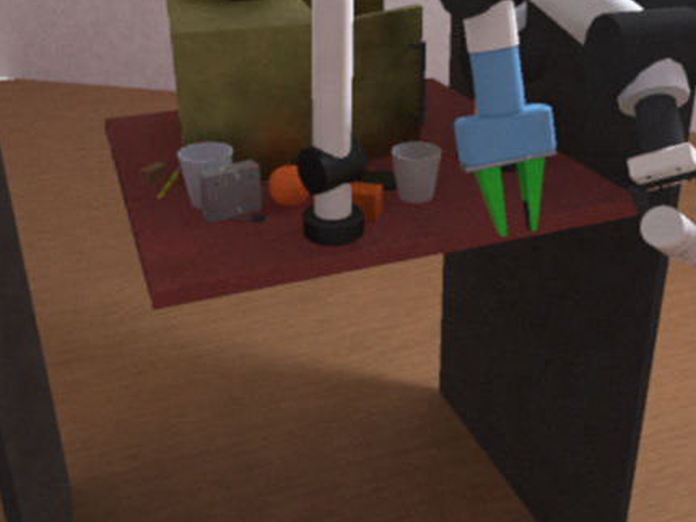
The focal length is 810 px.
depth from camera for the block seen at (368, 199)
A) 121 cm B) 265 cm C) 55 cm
A
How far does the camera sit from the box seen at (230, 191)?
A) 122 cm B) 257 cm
A
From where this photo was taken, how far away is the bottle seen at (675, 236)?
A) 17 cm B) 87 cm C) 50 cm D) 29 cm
B
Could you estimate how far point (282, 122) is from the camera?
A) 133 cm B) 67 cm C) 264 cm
A
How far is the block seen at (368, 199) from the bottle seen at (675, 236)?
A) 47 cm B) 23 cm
A
